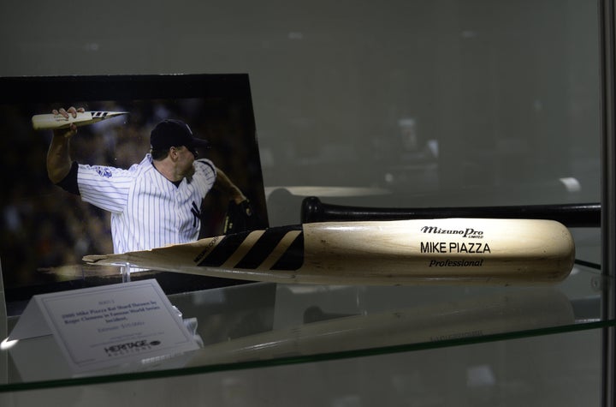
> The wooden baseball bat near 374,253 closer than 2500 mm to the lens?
yes
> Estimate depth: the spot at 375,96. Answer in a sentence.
The spot at 375,96 appears at a camera distance of 1330 mm.
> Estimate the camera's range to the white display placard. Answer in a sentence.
Looking through the camera, the white display placard is about 925 mm away.
